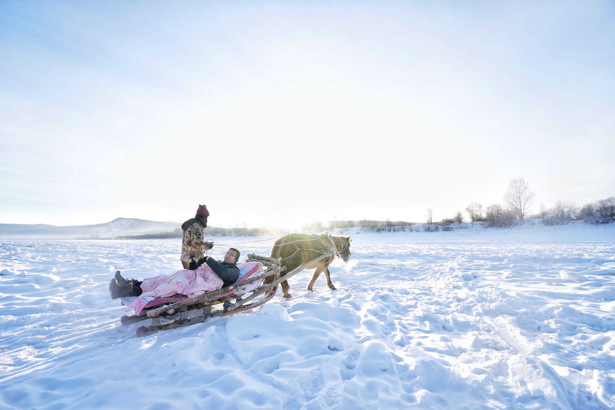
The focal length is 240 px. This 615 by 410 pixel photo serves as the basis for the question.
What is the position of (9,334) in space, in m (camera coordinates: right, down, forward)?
(-4.86, 2.12, 3.89)

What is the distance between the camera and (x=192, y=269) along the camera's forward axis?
15.4 feet

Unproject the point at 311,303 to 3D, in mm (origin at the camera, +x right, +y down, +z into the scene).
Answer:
(84, 1913, 4633)

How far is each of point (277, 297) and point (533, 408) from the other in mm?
4576

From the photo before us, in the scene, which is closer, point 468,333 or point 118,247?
point 468,333

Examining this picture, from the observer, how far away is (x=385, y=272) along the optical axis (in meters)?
8.48

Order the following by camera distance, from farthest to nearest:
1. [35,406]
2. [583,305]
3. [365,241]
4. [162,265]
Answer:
[365,241] > [162,265] > [583,305] > [35,406]

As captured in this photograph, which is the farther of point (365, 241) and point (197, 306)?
point (365, 241)

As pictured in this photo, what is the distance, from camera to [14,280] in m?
6.54

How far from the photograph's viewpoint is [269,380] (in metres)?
2.47

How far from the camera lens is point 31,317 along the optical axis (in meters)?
4.52

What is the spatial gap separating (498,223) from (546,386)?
3669cm

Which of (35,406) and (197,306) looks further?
(197,306)

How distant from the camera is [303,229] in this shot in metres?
32.5

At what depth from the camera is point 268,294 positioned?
508 cm

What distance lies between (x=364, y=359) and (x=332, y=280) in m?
4.84

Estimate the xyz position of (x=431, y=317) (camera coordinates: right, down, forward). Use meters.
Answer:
(2.26, 2.06, 4.36)

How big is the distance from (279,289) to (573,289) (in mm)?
6826

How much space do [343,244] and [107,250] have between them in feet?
54.1

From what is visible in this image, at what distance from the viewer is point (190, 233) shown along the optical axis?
16.3 ft

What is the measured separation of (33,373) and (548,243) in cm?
2248

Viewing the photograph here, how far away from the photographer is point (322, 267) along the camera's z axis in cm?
636

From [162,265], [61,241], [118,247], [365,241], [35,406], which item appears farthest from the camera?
[61,241]
